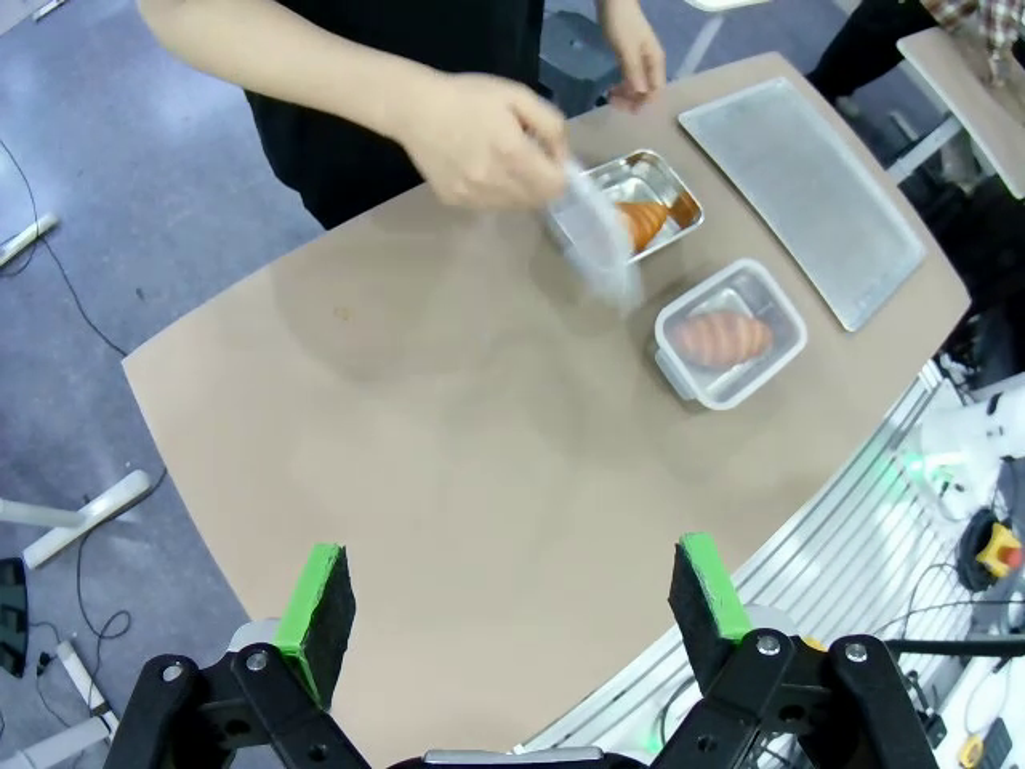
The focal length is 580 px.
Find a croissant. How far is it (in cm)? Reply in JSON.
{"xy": [716, 340], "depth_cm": 65.7}
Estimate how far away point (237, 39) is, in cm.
37.7
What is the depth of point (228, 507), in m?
0.553
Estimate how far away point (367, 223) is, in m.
0.661
